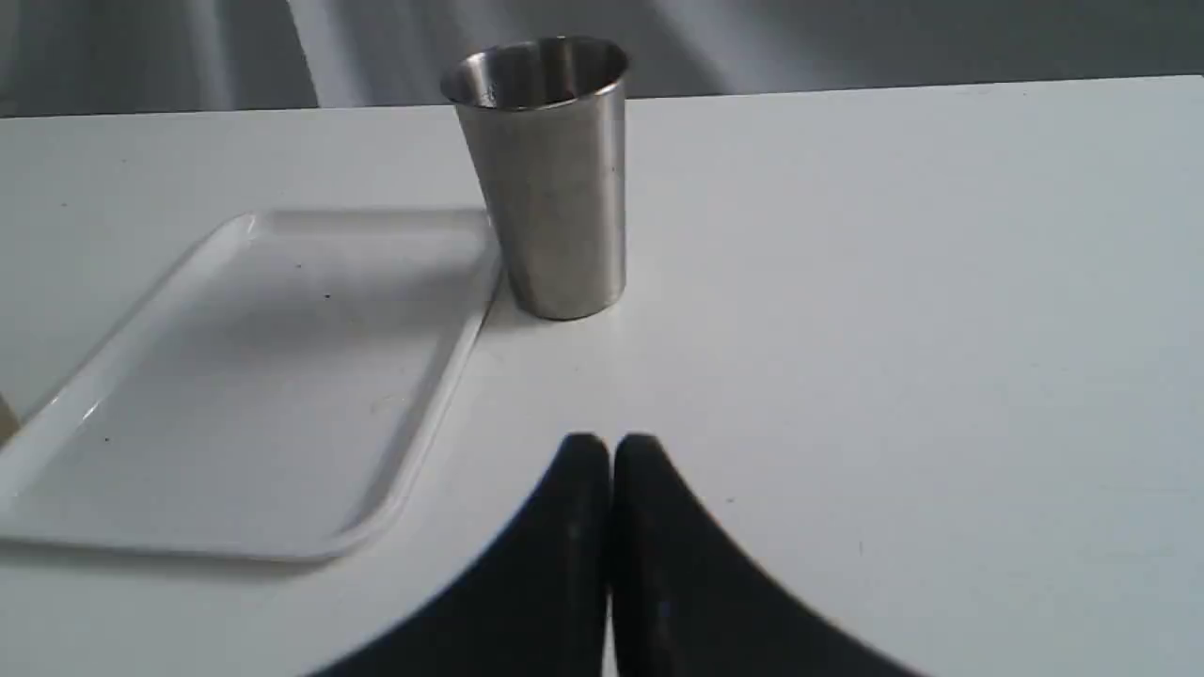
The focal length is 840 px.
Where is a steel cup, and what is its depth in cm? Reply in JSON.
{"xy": [551, 178], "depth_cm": 38.3}
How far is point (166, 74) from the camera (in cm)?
101.0
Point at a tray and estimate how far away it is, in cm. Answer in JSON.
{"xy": [254, 376], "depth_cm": 42.1}
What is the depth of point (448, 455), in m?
0.363
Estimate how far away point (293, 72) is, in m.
0.993
